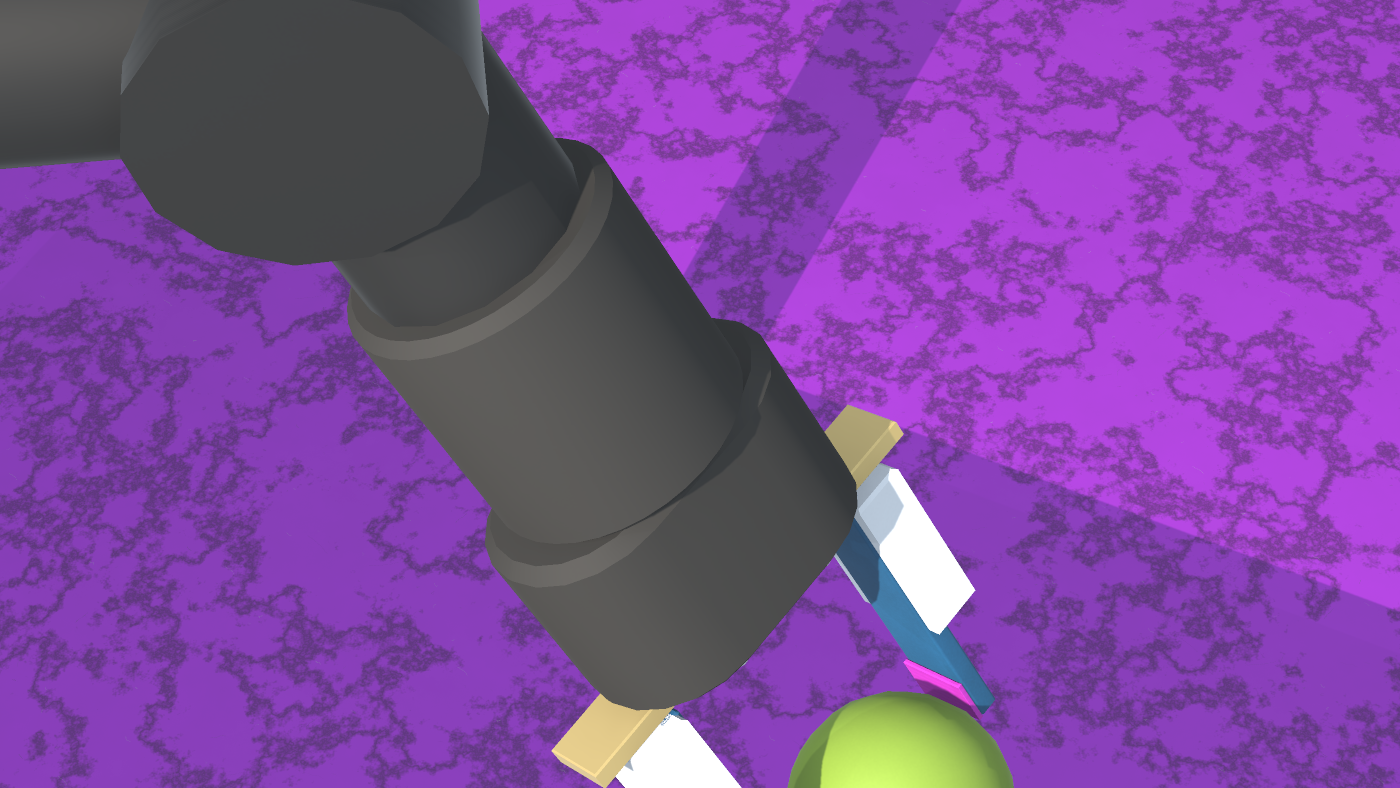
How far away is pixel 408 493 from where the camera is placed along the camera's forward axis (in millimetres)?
1971

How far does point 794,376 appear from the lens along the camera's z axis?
2.04m

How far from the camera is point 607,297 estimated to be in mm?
544

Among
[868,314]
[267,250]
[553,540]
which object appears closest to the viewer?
[267,250]

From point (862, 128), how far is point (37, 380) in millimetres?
769

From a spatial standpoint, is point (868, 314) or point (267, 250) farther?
point (868, 314)

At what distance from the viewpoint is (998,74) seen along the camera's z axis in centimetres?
227.8

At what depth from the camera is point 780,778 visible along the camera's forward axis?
70.27 inches

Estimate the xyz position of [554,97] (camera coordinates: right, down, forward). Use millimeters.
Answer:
(-136, -278, 2276)

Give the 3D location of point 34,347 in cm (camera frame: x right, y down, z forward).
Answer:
(-57.3, -4.0, 208.9)

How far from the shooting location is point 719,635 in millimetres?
601

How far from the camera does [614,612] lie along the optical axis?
587 mm

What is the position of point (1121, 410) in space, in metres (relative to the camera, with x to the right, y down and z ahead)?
(0.348, 0.014, 2.005)

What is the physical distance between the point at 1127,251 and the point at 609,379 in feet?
5.33

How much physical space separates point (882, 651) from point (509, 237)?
4.449ft

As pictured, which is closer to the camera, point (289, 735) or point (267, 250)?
point (267, 250)

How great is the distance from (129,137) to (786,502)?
196mm

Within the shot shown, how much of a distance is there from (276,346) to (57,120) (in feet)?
5.28

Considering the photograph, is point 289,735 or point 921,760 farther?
point 289,735

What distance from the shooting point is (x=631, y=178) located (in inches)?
86.69

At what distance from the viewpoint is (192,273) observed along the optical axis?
2141mm

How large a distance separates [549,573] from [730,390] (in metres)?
0.06

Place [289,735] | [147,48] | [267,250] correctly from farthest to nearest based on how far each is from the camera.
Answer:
[289,735] > [267,250] > [147,48]
